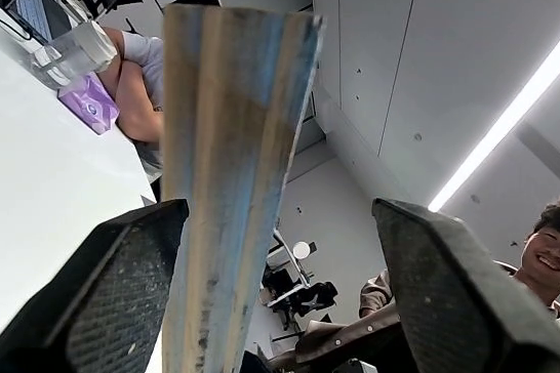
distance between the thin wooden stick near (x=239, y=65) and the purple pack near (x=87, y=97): 29.8 inches
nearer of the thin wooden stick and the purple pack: the thin wooden stick
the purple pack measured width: 3.4 inches
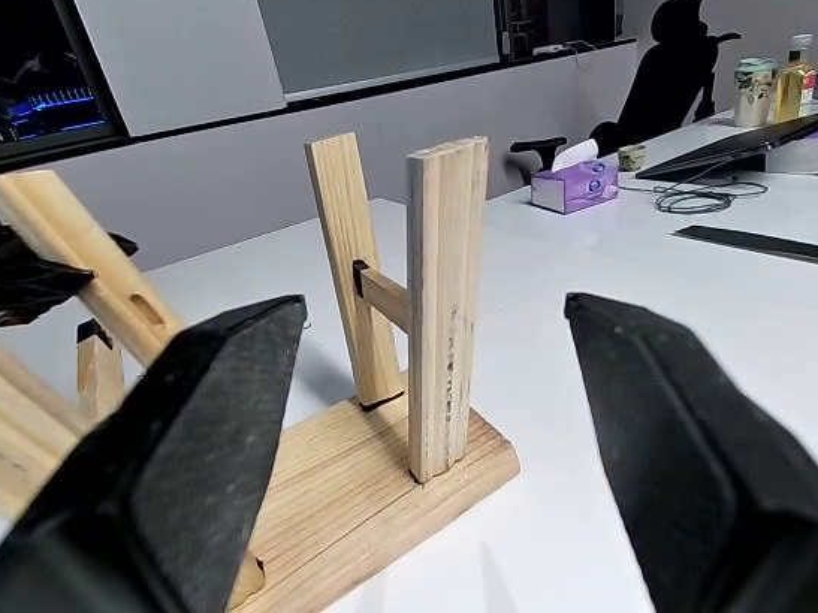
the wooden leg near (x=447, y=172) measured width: 1.2 inches
